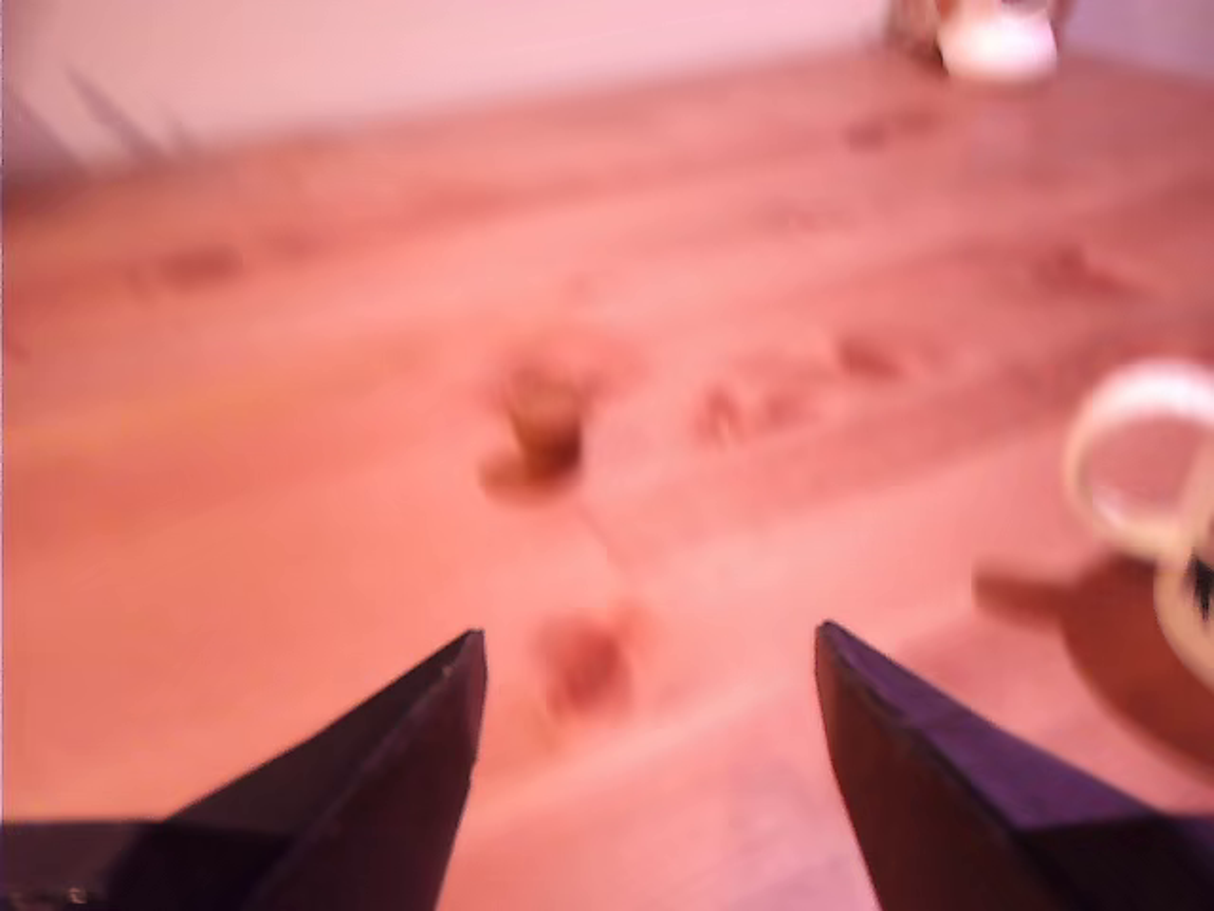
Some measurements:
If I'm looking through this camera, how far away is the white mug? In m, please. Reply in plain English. About 0.223 metres from the camera.
